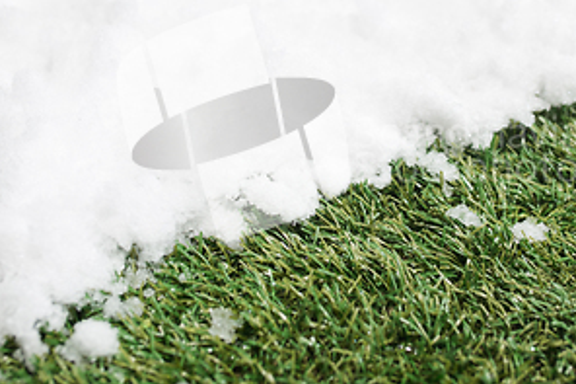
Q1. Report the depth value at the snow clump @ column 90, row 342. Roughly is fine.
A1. Its depth is about 34 centimetres.

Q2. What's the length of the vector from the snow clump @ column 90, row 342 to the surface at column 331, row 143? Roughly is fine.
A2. About 16 centimetres.

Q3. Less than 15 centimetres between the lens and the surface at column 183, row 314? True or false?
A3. False.

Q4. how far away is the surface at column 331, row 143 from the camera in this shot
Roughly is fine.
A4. Maybe 41 centimetres.

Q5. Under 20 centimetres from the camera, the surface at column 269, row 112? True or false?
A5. False.

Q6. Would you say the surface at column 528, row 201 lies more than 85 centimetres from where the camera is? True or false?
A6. False.

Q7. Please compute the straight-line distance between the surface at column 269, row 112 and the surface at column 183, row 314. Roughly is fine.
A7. 12 centimetres

